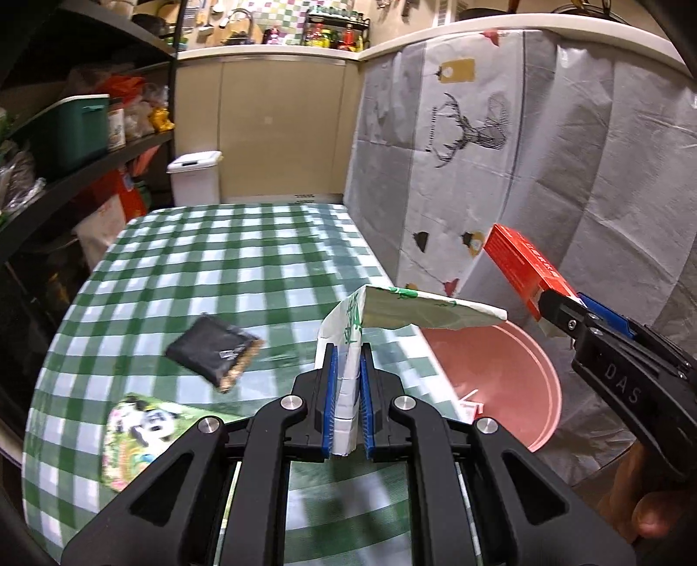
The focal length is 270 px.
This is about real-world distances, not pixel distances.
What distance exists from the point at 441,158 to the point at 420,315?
56.6 centimetres

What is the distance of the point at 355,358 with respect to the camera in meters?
0.102

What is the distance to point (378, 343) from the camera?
277 mm

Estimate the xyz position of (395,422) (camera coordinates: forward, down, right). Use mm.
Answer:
(72, 41, 14)

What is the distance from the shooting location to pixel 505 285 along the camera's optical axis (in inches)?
15.42

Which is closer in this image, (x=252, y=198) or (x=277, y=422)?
(x=277, y=422)

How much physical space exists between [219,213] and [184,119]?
0.786 meters

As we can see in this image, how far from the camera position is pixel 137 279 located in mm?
300

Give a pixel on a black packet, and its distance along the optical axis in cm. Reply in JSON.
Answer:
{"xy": [214, 353], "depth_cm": 23.0}

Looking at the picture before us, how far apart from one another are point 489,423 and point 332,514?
15.2cm

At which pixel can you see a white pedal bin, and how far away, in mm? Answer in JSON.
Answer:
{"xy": [194, 179], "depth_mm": 818}

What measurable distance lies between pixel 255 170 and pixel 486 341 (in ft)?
3.789

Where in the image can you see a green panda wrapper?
[140,431]

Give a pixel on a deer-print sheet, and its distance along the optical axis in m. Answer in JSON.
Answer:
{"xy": [479, 144], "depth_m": 0.446}

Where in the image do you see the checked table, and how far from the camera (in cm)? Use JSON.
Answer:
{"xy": [218, 261], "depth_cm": 36.1}

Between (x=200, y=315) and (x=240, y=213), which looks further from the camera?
(x=240, y=213)

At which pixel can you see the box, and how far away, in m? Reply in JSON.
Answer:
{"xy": [523, 266], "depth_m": 0.165}

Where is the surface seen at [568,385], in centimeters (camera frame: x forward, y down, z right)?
(29.3, 16.0, 34.5)

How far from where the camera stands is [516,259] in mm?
173

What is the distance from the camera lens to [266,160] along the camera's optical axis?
3.608 ft

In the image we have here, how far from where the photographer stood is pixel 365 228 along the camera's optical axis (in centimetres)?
102.5

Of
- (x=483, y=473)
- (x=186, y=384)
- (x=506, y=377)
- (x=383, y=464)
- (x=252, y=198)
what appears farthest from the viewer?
(x=252, y=198)

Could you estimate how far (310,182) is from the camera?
4.096 ft
